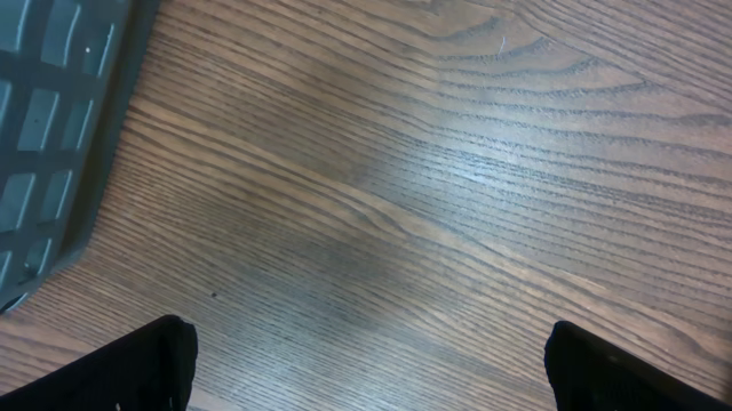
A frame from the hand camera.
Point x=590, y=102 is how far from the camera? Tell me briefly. Close to 214 millimetres.
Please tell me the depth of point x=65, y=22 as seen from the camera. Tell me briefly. 144 millimetres or so.
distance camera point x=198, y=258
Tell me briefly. 231 millimetres, roughly.
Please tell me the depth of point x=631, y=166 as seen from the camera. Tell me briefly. About 218 millimetres.
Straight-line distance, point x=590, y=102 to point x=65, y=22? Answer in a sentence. It comes to 257 millimetres.
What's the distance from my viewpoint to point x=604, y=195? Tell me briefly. Approximately 220 millimetres.
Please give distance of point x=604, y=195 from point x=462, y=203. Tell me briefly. About 85 millimetres.
